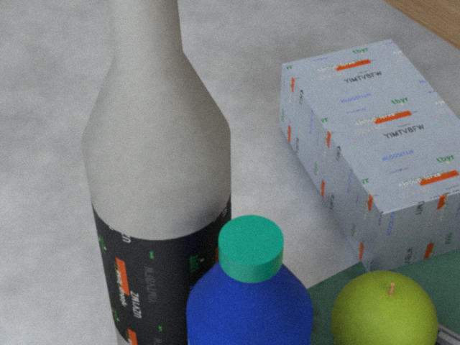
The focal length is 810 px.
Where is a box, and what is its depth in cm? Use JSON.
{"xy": [376, 151], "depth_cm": 57.3}
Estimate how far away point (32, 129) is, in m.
0.69
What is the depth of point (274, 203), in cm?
63.0
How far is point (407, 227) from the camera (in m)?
0.55
